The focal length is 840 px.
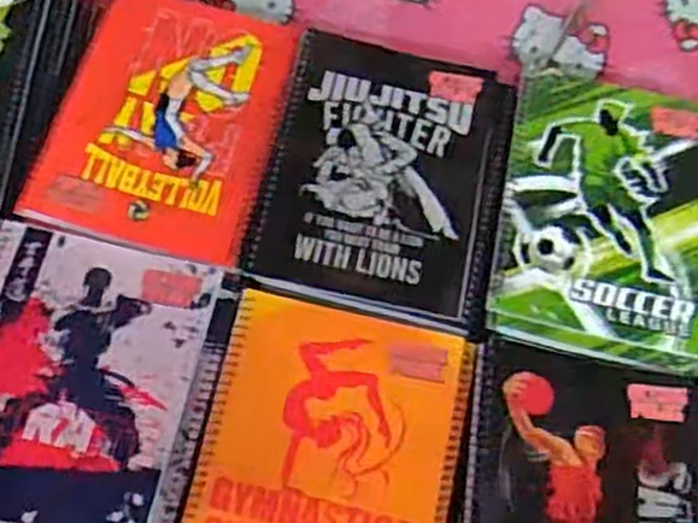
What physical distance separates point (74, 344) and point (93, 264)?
0.178ft

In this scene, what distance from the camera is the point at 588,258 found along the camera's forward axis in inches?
22.59

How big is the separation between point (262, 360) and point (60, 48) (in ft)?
0.928

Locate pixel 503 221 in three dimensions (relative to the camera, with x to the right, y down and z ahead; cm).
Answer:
(10.7, -2.8, 58.3)

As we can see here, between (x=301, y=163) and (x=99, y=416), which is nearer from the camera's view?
(x=99, y=416)

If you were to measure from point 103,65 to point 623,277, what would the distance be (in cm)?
39.5

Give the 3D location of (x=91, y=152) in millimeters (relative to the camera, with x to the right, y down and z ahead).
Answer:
(-179, -76, 581)

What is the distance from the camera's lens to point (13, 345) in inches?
20.80

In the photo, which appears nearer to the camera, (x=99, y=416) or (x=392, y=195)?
(x=99, y=416)

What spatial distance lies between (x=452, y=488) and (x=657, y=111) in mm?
312

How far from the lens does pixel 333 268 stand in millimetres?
564

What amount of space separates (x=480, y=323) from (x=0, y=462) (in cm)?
31.3

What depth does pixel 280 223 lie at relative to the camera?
1.868 feet

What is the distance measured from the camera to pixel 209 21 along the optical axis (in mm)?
630

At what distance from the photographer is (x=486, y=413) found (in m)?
0.535

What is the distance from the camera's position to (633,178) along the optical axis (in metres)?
0.599

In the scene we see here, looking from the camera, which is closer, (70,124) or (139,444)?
(139,444)

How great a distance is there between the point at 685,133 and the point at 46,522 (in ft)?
1.656

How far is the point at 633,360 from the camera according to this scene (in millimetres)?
552

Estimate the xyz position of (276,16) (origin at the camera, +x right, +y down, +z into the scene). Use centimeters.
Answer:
(-6.0, -20.3, 69.5)

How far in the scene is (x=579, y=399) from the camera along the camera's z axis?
0.543 metres
